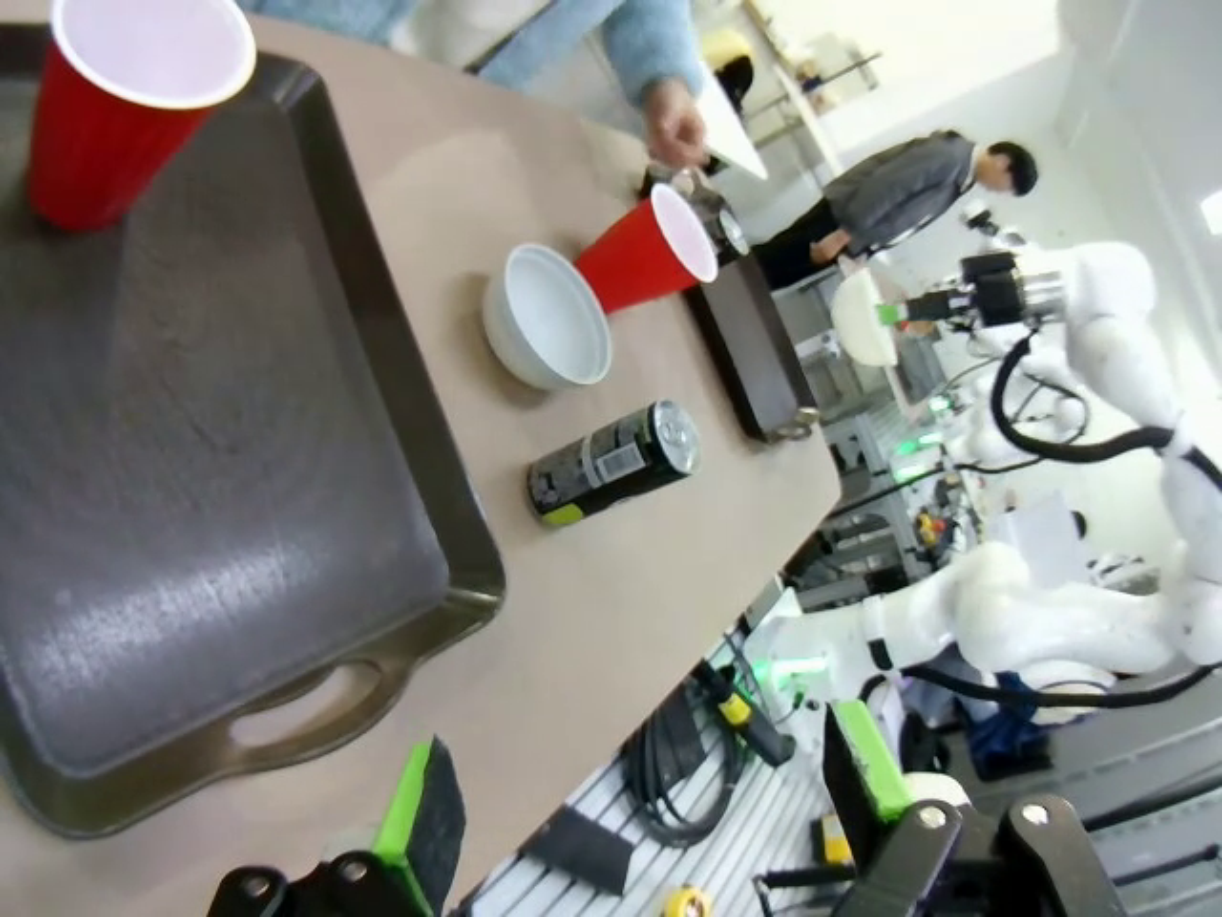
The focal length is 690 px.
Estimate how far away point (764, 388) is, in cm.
89.8
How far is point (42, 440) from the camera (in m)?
0.23
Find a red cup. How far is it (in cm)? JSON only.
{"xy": [138, 71], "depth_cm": 22.9}
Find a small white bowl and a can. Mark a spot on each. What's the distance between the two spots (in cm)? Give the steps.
Small white bowl: at (558, 300), depth ≈ 54.4 cm
Can: at (646, 449), depth ≈ 41.2 cm
Gap across the image ≈ 13.8 cm
Depth gap = 54.4 − 41.2 = 13.2 cm
Total distance = √(gap across the image² + depth gap²) = √(13.8² + 13.2²) = 19.1 cm
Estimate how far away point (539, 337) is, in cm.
53.0
